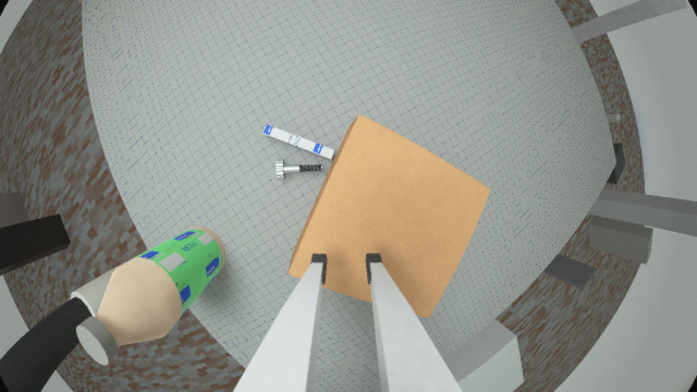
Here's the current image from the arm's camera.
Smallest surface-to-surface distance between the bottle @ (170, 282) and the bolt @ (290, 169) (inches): 4.2 in
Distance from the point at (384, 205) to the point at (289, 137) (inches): 4.8 in
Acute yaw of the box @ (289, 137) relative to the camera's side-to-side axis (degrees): 21 deg
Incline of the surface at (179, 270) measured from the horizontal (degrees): 90 deg
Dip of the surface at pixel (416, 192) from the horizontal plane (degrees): 0 deg
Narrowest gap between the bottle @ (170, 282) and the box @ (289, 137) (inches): 5.3 in
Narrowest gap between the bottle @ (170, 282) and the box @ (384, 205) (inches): 3.4 in
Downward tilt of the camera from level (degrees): 80 deg
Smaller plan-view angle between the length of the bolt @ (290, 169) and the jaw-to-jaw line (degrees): 2 deg
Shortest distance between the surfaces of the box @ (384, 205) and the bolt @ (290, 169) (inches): 0.3 in
